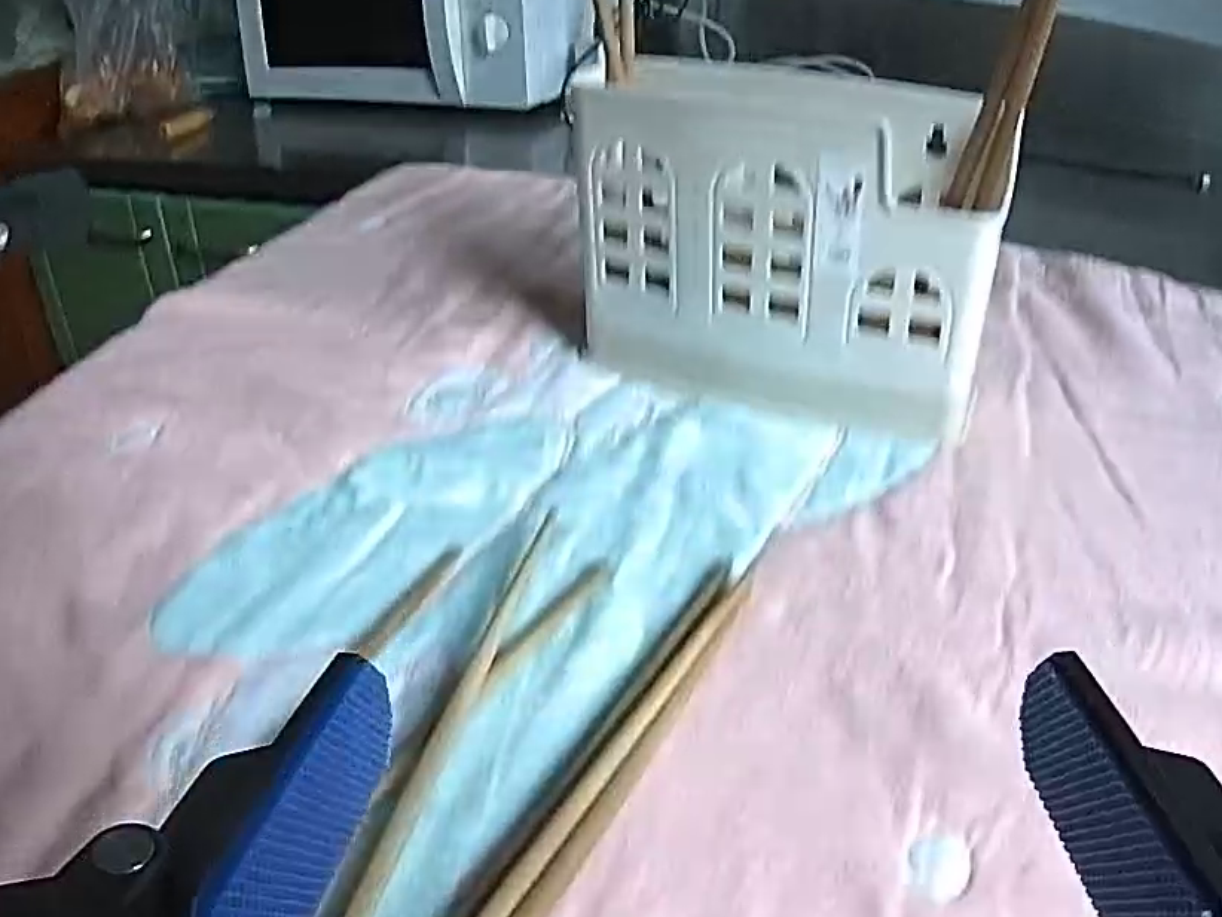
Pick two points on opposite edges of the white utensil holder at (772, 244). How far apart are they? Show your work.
Actual span ≈ 15.4 cm
Edge pixels: (754, 401), (801, 72)
Span in the image = √((801 - 754)² + (401 - 72)²) = 332 px
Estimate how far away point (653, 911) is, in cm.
22.2
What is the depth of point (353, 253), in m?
0.572
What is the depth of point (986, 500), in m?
0.368
